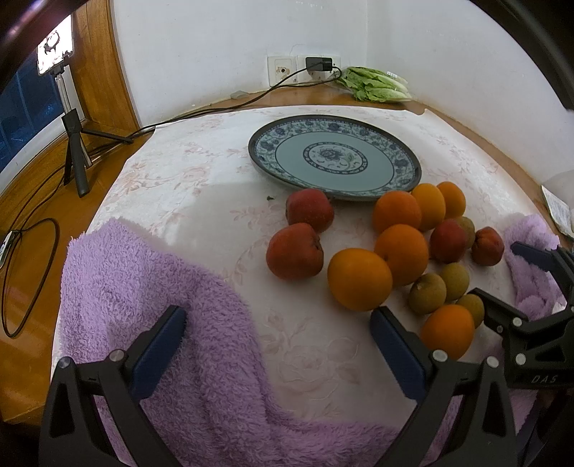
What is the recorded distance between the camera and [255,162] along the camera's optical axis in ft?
0.57

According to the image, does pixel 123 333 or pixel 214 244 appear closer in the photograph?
pixel 123 333

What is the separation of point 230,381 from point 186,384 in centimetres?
2.5

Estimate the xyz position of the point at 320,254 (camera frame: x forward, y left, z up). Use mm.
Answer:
(114, -23, -5)

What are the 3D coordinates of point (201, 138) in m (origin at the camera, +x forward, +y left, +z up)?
(0.267, 0.106, 0.150)

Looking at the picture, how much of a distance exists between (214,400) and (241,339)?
0.03 m

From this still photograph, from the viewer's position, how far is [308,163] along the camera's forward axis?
199mm

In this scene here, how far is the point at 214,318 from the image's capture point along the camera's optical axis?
0.10m

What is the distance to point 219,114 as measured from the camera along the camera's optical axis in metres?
0.34

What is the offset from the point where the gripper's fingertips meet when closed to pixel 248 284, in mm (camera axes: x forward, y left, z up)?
(-2, 17, 12)

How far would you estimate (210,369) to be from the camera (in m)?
0.08

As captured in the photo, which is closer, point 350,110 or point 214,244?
point 214,244

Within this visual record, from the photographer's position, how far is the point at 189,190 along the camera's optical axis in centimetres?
18.8

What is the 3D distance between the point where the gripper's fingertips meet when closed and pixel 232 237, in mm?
55

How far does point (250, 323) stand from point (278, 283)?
0.03m

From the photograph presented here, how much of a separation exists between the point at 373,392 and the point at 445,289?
0.233 feet

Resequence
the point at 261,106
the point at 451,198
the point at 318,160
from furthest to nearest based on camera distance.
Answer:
the point at 261,106 → the point at 318,160 → the point at 451,198

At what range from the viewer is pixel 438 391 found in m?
0.04

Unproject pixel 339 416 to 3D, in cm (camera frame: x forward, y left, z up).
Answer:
(7.9, -3.0, -8.2)

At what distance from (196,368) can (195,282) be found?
0.04 m

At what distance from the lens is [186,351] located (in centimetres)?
9.1

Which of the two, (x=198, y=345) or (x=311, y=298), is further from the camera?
(x=311, y=298)

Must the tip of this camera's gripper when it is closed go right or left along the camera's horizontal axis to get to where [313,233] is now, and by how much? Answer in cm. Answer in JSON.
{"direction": "right", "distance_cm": 2.0}

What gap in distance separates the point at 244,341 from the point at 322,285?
5.7cm

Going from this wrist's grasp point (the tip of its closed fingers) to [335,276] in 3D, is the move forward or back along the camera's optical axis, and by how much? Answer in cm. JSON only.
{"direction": "back", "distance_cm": 2.7}

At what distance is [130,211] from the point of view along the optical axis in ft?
0.58

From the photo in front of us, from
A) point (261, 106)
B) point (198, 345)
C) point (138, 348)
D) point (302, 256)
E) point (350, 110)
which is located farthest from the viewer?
point (261, 106)
